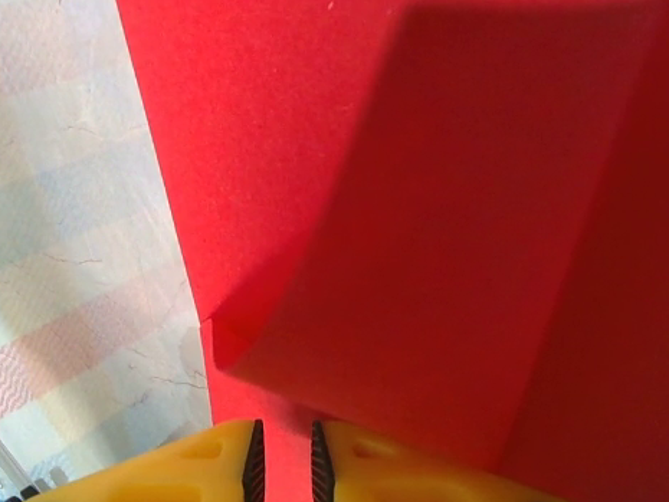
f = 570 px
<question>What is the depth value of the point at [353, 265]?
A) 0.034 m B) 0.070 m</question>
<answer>B</answer>
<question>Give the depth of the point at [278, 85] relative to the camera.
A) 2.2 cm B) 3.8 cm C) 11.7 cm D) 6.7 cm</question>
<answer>D</answer>
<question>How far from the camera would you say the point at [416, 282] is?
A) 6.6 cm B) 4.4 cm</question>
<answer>A</answer>
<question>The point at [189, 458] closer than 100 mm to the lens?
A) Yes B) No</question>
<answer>A</answer>
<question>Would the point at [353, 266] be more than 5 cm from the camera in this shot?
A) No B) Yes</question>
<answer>B</answer>
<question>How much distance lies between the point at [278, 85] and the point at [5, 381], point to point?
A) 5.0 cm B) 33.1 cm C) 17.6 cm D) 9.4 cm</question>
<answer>B</answer>
